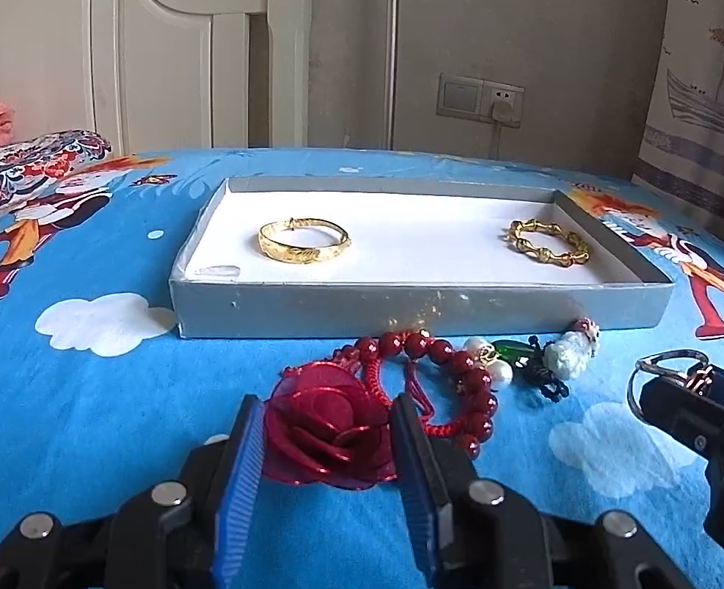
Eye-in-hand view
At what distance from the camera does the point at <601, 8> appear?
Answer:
~69.3cm.
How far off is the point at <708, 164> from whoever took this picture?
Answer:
~51.2cm.
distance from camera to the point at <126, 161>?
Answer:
~48.0cm.
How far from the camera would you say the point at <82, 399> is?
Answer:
~16.9cm.
